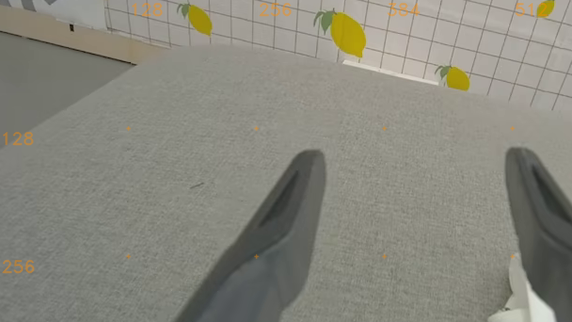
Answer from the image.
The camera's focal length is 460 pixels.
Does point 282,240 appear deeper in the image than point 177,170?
No.
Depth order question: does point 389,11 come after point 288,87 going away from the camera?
Yes.
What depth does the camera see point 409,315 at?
24.7 centimeters.
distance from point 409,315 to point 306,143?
16.7 centimeters.
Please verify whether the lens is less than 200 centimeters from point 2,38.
Yes.
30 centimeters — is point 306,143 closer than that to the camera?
No.
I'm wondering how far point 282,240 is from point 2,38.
146.2 centimeters.
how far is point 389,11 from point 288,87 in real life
57.3 centimeters.
